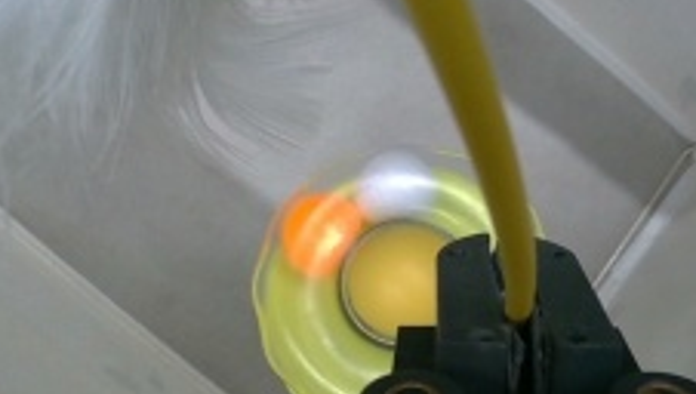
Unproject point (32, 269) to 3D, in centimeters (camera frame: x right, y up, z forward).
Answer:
(-15.0, -3.6, 34.3)

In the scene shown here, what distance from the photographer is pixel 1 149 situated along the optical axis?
0.359 meters

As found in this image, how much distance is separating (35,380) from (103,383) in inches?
1.80

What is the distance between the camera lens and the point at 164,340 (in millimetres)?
346

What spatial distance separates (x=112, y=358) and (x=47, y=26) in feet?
0.586

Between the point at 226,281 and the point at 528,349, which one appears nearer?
the point at 528,349

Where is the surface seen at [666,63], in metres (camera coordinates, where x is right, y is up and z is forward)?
(0.165, 0.070, 0.333)

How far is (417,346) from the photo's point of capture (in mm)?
94

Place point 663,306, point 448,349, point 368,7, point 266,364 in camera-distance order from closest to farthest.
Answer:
1. point 448,349
2. point 663,306
3. point 266,364
4. point 368,7

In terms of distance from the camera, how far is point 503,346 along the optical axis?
0.263 feet

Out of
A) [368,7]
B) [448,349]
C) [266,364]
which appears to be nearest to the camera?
[448,349]

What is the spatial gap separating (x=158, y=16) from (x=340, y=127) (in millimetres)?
108

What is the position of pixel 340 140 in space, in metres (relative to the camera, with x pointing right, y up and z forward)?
(-0.003, 0.029, 0.360)

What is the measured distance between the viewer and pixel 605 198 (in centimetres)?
35.5

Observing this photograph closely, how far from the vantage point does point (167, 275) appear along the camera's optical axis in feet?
1.147

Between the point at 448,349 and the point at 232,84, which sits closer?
the point at 448,349

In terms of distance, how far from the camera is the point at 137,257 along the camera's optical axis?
351mm

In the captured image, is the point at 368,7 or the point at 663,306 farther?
the point at 368,7

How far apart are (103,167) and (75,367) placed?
0.138 m

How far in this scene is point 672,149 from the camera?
0.358 meters

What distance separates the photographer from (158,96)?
0.362 m

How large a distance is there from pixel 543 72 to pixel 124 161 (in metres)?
0.225

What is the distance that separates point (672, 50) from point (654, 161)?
65mm
